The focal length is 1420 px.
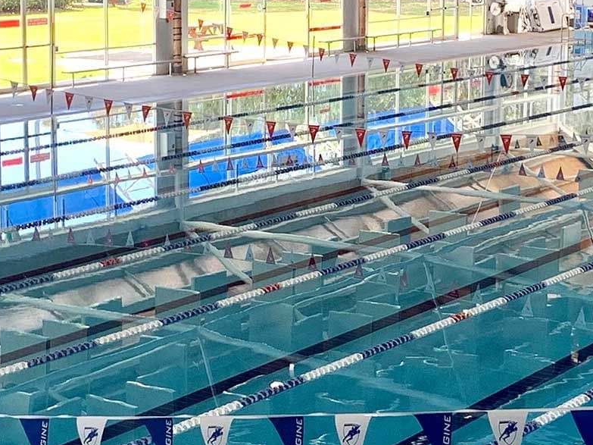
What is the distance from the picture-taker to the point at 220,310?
35.5 feet

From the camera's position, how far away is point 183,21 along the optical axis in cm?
2583

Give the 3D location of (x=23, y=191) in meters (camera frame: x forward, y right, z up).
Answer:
(15.24, -2.86, 0.33)

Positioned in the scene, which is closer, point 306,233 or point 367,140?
point 306,233

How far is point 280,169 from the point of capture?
16352 mm

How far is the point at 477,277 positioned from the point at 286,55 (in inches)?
700

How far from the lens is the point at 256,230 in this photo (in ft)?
43.8

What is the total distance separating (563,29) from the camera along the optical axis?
3472 cm

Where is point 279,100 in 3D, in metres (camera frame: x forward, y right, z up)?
(22.37, -0.27, 1.92)

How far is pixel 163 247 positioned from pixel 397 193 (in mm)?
3202

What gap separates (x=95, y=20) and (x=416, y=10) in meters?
7.77

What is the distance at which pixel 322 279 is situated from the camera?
11.6 m

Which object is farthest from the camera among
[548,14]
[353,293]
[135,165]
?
[548,14]

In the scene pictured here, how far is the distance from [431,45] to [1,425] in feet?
77.8

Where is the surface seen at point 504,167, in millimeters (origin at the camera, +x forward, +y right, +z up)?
(16259, 2407, 629)

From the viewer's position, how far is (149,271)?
11.9 m

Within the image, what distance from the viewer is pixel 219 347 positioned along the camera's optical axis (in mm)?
9985

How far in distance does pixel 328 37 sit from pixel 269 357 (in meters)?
22.2

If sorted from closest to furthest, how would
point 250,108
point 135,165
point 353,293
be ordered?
point 353,293, point 135,165, point 250,108

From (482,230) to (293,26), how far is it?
58.5 feet

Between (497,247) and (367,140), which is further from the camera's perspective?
(367,140)

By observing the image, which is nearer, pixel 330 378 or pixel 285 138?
pixel 330 378

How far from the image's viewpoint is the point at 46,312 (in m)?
10.8
